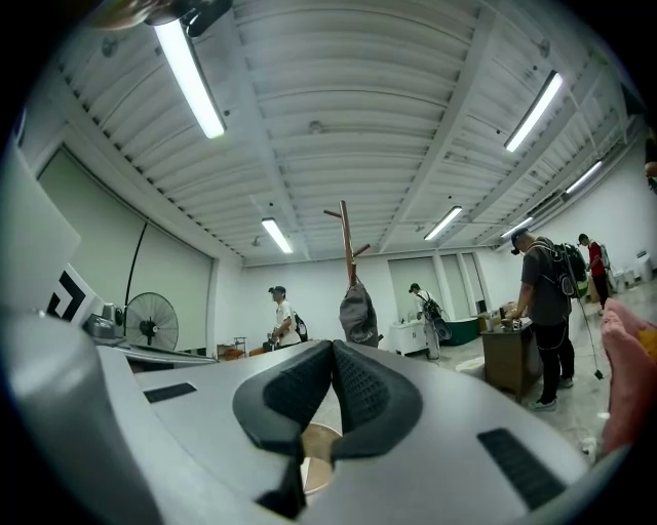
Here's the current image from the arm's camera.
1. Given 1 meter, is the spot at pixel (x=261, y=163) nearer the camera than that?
no
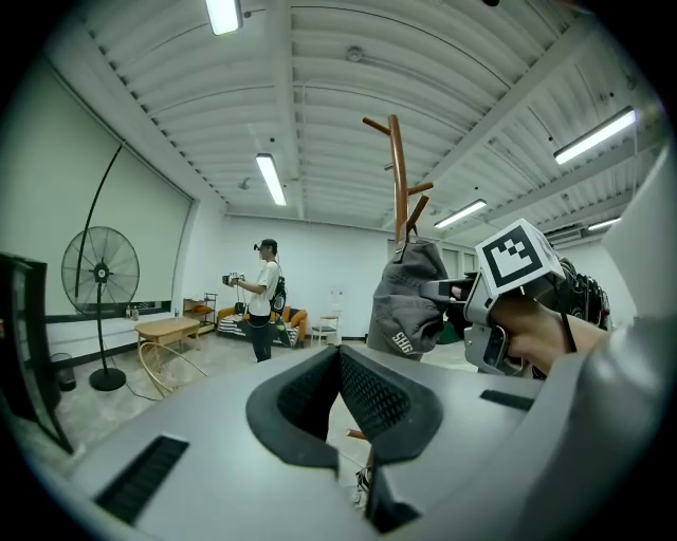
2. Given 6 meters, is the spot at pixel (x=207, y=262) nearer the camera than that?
yes
